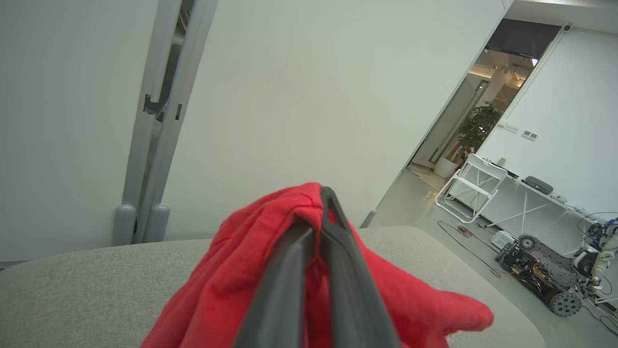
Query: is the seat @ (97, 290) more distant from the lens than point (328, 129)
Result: No.
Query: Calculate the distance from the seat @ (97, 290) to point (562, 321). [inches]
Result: 113.4 in.
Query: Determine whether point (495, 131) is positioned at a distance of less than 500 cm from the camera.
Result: Yes.
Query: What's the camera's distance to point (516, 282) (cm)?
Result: 207.8 cm.
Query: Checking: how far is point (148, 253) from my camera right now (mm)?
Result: 318 mm.
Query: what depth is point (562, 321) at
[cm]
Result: 173.0 cm.
